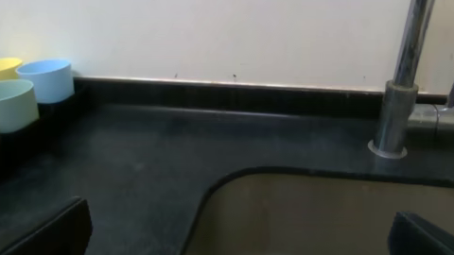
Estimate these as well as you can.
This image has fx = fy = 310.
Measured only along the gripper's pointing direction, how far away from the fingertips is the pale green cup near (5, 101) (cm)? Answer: Around 26.4 cm forward.
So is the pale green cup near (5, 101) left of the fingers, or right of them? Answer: Easy: left.
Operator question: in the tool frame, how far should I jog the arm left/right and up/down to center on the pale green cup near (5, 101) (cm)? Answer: It's 29.4 cm left and 9.1 cm down in the gripper's frame.
